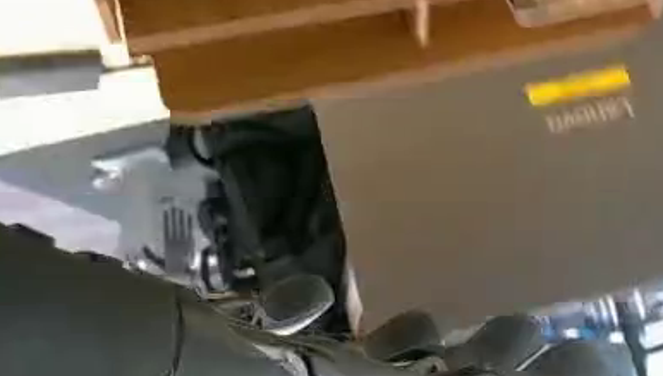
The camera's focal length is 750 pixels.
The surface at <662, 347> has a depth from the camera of 551.1 cm.
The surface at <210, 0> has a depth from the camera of 26.2 cm.
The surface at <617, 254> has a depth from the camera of 44.1 cm.
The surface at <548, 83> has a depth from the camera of 48.6 cm.
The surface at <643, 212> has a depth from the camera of 44.9 cm.
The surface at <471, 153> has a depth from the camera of 47.3 cm.
